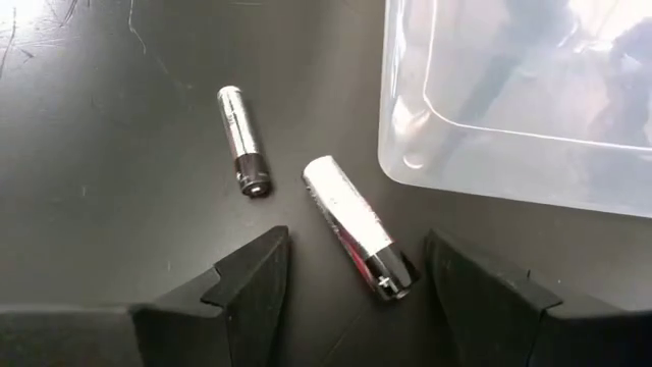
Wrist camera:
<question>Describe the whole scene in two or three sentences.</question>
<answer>Two cylindrical batteries with silver and black casings lie on a dark, scratched surface. A clear plastic container sits at the upper right. Two black gripper fingers reach in from the bottom, on either side of the nearer battery.</answer>
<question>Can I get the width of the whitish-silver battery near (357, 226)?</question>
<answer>13mm</answer>
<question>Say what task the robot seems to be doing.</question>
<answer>Picking up a battery</answer>
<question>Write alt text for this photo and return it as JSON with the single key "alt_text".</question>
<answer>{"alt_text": "Two batteries and a clear plastic container on a dark surface, with black gripper fingers in the foreground."}</answer>
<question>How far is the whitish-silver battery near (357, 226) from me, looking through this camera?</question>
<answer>99mm</answer>
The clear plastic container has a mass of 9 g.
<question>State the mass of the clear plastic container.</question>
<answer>9 g</answer>
